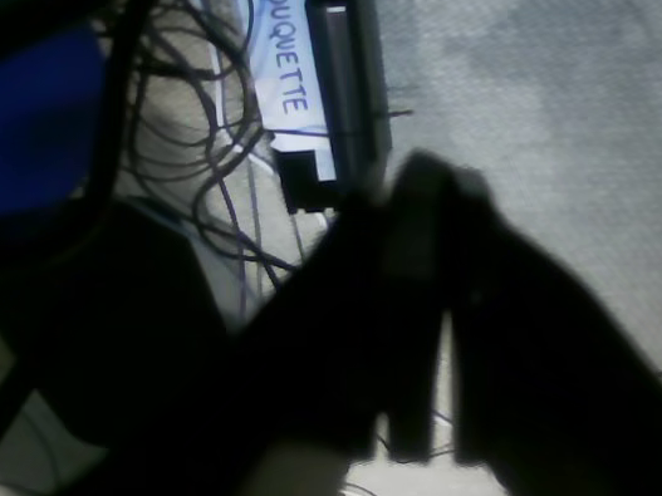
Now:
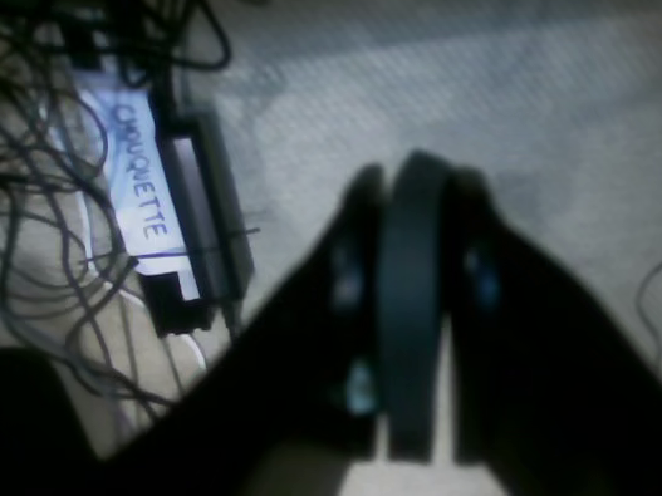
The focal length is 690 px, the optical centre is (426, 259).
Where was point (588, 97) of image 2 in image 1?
out of view
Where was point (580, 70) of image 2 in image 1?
out of view
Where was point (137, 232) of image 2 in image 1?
[275, 106]
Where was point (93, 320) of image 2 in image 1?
[221, 181]
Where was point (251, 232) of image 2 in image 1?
[396, 114]
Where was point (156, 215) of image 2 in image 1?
[297, 89]
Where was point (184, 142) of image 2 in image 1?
[336, 10]
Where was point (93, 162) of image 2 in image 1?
[231, 17]
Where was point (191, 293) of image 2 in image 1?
[327, 174]
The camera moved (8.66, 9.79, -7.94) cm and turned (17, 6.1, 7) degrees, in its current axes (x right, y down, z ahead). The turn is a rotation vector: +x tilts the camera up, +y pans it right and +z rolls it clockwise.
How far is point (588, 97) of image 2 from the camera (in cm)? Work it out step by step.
Same point in image 1: out of view, so can't triangulate
Depth ≈ 78.6 cm
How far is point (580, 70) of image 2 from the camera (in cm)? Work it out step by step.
Same point in image 1: out of view, so can't triangulate
Depth ≈ 77.5 cm
